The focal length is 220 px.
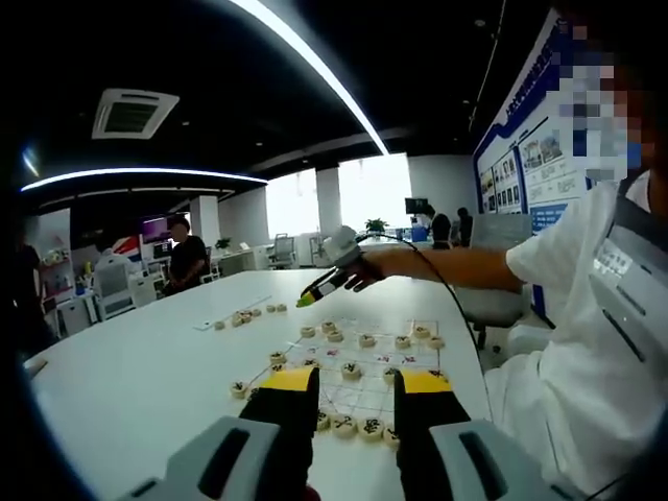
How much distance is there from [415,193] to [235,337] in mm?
4790

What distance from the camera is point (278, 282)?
2.956 feet

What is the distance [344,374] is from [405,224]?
4.696 m

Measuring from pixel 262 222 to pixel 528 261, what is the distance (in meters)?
6.263

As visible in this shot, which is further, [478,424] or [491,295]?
[491,295]

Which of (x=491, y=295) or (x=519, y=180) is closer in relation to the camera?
(x=491, y=295)

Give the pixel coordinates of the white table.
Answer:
(136, 365)

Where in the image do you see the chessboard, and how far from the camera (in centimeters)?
(360, 368), 29.5 centimeters

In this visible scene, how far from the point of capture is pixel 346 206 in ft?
16.454

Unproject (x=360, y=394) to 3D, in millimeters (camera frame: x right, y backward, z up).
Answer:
(12, -242, -149)

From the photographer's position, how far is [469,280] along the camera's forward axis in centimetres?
40.1

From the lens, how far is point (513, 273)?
0.351m

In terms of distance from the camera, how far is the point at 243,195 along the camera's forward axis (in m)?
5.813

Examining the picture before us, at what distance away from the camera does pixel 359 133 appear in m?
3.761

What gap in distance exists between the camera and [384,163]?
15.055 ft

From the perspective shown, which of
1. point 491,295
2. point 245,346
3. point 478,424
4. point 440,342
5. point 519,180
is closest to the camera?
point 478,424

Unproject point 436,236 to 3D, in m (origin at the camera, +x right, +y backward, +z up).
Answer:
(1.353, -3.283, 0.549)

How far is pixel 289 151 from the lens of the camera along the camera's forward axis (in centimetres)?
419.8

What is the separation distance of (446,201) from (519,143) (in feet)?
8.524
